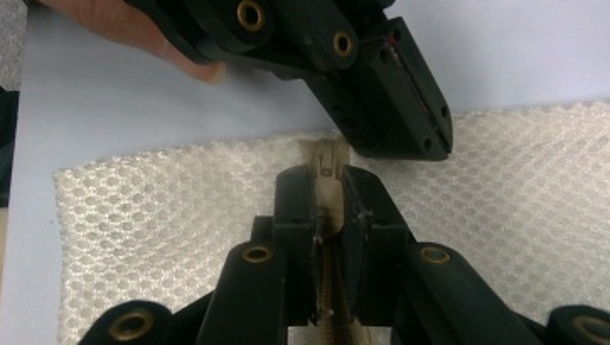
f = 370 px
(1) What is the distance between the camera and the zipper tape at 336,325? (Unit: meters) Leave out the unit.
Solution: 0.089
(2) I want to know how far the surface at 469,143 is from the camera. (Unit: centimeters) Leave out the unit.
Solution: 12.4
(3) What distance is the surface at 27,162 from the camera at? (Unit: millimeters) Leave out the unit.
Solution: 122
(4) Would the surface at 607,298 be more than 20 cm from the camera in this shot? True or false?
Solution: false
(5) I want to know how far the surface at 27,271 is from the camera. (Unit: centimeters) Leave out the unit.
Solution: 11.1
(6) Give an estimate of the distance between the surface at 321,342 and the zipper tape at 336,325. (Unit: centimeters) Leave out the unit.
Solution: 0.6
